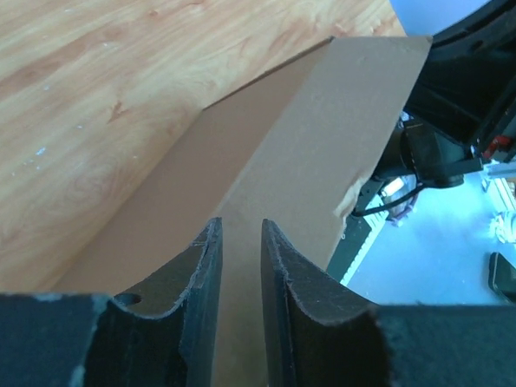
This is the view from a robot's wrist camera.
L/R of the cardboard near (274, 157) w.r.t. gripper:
right
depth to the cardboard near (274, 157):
0.196m
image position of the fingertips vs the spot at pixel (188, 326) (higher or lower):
higher
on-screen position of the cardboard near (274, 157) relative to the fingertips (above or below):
above
